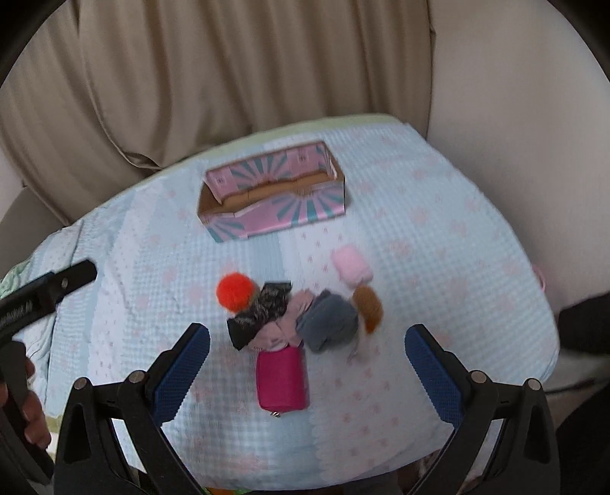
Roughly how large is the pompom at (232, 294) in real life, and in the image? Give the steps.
True size ≈ 7.1 cm
Opposite edges: (225, 307), (245, 275)
Size in pixels = √((245 - 225)² + (307 - 275)²) = 38 px
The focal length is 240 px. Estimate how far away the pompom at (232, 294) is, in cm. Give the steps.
Depth = focal length × true size / size in pixels = 240 × 7.1 / 38 = 44.8 cm
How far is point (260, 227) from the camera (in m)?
0.507
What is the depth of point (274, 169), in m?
0.575
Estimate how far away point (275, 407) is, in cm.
29.9
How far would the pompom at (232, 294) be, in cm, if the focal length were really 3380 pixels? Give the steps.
Depth = focal length × true size / size in pixels = 3380 × 7.1 / 38 = 631.5 cm
